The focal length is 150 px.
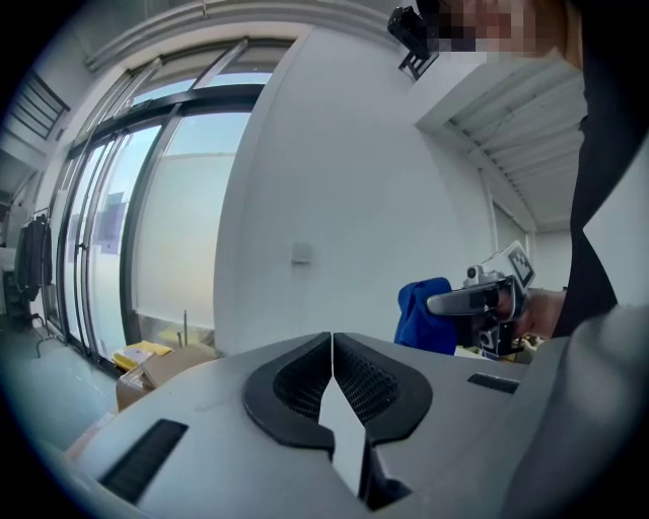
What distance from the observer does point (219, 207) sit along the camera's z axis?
2.887ft

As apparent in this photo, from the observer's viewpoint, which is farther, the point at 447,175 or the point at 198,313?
the point at 447,175

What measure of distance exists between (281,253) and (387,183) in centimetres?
71.1

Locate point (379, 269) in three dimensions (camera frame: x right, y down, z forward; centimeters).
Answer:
(27.3, 5.9, 76.4)

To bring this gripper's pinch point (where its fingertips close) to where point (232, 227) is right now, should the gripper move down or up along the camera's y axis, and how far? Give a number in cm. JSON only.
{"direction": "up", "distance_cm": 18.5}

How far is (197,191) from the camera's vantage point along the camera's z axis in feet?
2.783

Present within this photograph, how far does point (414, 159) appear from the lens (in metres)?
0.883

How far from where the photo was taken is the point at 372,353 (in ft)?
0.255

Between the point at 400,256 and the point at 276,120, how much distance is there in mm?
1053

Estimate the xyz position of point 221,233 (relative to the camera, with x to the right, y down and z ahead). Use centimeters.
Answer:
(-45.5, -10.4, 58.3)

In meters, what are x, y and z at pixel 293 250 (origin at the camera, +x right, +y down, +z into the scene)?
(-0.146, -0.030, 0.664)

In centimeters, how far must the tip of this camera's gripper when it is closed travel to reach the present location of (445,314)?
14.4

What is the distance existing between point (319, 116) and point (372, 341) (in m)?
1.127

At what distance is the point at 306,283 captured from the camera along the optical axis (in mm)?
679

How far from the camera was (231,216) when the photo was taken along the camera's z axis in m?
0.598

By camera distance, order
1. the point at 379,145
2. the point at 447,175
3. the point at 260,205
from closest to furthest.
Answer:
the point at 260,205
the point at 379,145
the point at 447,175

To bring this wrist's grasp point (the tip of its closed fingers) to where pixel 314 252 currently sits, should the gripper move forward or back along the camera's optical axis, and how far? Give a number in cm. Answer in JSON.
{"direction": "forward", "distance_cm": 58.6}

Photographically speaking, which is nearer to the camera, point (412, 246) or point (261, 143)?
point (261, 143)

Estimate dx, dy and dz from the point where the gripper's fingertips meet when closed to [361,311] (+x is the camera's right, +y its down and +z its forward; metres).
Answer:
(0.164, 0.215, 0.616)

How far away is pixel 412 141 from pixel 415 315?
131.1 centimetres

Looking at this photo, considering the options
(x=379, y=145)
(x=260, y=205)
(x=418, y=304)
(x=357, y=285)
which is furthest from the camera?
(x=379, y=145)

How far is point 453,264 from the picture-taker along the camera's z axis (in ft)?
3.006

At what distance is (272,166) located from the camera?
26.14 inches

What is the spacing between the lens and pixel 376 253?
0.766 m

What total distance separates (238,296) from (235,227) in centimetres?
30.1

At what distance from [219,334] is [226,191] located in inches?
25.27
